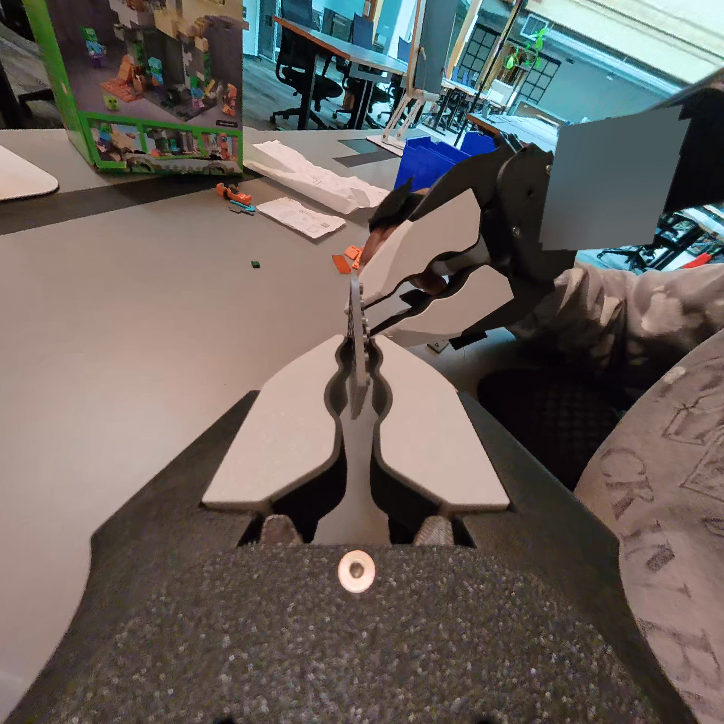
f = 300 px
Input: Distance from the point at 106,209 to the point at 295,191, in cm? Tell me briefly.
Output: roughly 27 cm
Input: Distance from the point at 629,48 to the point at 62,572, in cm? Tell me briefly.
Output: roughly 700 cm
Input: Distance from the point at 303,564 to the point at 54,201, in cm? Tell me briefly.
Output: roughly 44 cm
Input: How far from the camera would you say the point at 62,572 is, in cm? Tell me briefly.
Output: Somewhere near 14 cm.
